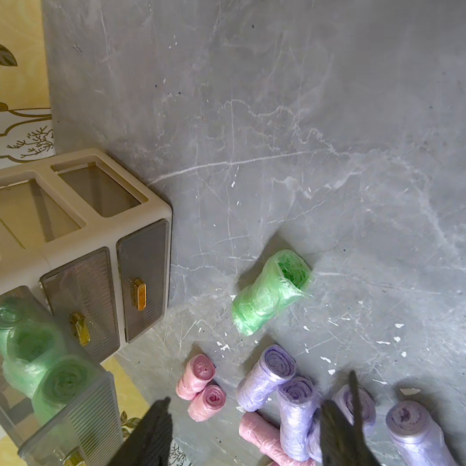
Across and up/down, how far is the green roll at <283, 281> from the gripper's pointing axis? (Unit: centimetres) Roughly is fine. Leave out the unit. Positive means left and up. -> (-4, -4)
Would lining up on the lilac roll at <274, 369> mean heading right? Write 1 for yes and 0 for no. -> 1
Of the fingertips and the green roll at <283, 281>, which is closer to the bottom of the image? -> the fingertips
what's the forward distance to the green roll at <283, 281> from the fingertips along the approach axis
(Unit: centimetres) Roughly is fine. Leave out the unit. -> 14
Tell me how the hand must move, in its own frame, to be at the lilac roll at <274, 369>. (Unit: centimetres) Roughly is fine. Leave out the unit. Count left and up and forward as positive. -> (-4, -16, 17)
